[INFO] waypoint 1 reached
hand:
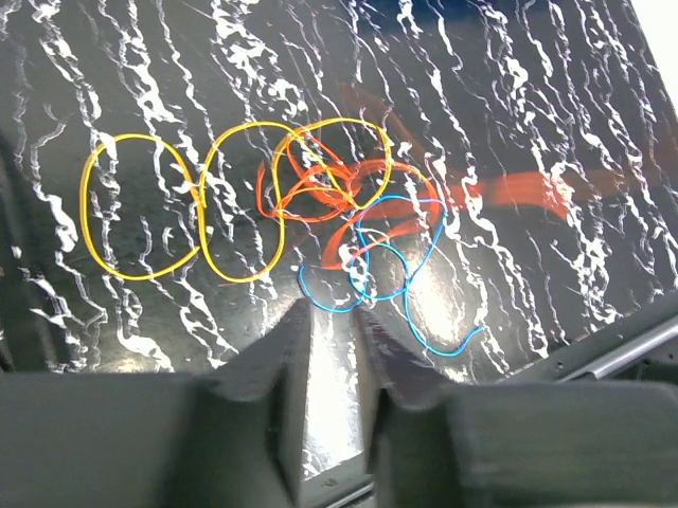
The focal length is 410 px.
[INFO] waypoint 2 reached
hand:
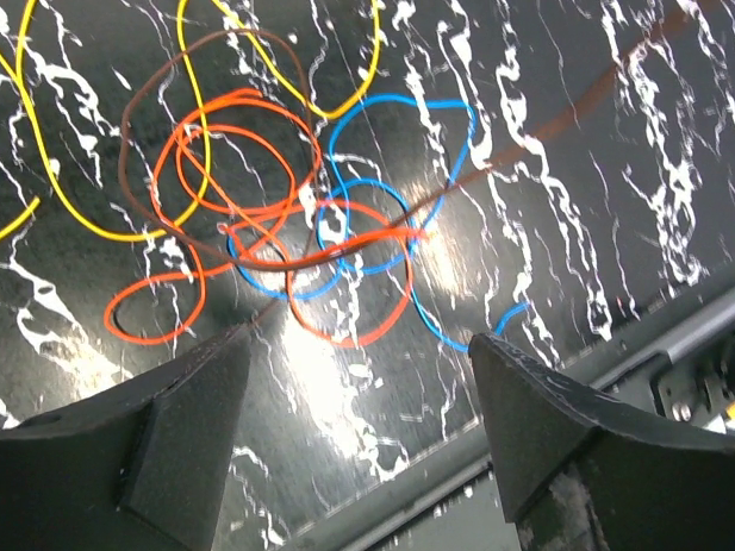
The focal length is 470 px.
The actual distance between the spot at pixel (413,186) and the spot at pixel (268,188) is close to 98 millimetres.
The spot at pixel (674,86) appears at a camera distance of 406 millimetres.
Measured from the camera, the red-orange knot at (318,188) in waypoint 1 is 436 millimetres away.
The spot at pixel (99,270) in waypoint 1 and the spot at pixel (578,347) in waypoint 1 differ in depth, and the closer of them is the spot at pixel (99,270) in waypoint 1.
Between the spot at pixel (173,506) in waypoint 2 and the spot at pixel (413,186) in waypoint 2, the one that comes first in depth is the spot at pixel (173,506) in waypoint 2.
